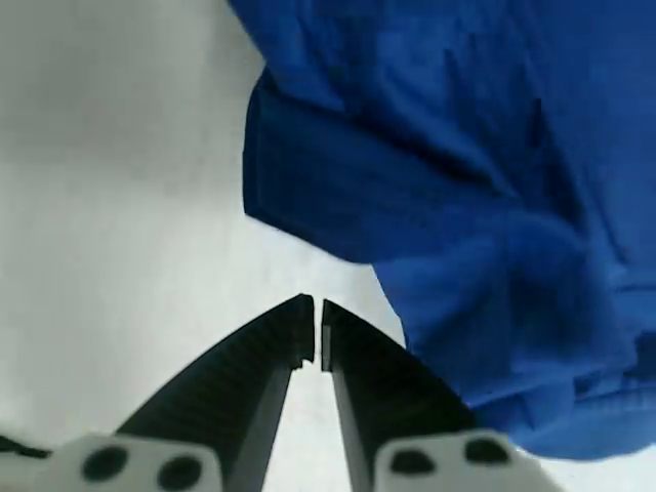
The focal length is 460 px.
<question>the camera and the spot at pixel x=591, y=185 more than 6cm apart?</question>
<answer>yes</answer>
